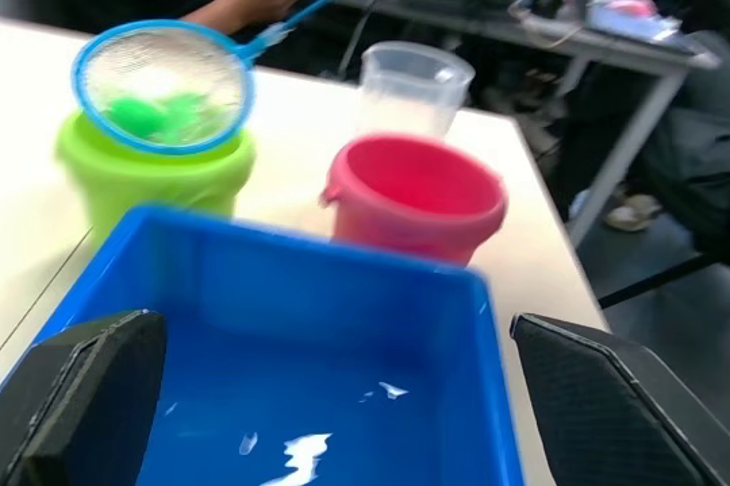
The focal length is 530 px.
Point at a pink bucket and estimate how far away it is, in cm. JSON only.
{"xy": [384, 211], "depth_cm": 29.7}
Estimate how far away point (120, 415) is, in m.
0.073
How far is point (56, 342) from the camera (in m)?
0.074
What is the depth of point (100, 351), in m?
0.070
